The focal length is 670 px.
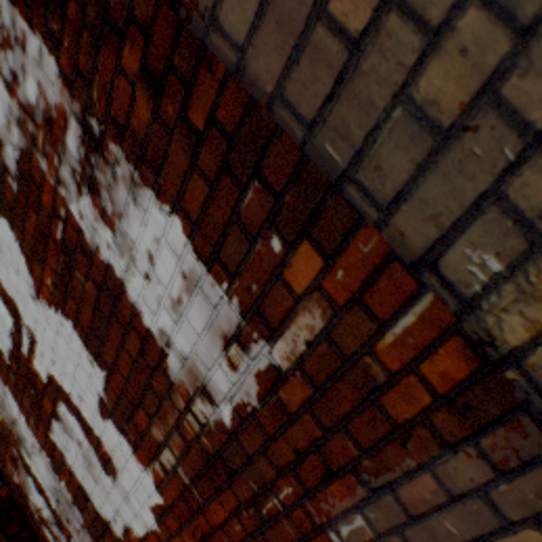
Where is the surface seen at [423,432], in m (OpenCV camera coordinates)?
(0.32, 0.35, 1.44)

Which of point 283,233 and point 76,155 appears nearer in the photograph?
point 283,233

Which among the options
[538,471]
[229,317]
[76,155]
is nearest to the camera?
[538,471]

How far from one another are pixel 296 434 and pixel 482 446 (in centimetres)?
57

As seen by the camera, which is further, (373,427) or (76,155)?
(76,155)

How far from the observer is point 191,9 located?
123cm

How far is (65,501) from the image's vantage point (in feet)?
12.4

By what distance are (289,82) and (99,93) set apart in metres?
1.01

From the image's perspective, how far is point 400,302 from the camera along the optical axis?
1374mm

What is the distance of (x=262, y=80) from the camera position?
1.17 metres

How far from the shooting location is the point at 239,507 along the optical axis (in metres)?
2.16

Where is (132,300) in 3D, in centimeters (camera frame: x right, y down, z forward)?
(-48, 11, 224)

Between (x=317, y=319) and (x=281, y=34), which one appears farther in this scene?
(x=317, y=319)

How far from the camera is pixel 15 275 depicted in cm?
305

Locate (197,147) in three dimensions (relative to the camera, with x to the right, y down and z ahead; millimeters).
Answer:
(-192, -298, 1700)

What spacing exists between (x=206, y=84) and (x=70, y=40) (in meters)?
0.63

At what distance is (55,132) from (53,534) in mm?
3190

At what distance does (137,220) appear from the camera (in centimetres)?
204

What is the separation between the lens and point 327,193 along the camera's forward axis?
143cm

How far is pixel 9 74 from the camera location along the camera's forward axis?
7.76 ft

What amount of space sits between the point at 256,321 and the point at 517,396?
27.8 inches

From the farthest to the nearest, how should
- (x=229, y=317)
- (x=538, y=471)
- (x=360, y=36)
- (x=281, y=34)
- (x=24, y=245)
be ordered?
(x=24, y=245) > (x=229, y=317) > (x=538, y=471) > (x=281, y=34) > (x=360, y=36)

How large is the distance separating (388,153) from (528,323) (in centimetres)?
31
